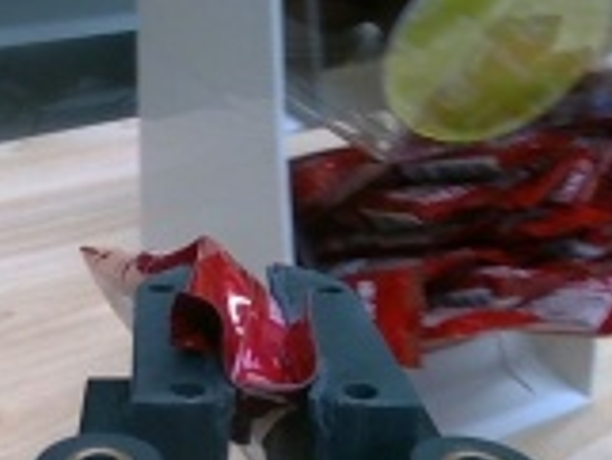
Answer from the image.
Point to a red sachet.
233,321
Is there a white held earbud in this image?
No.
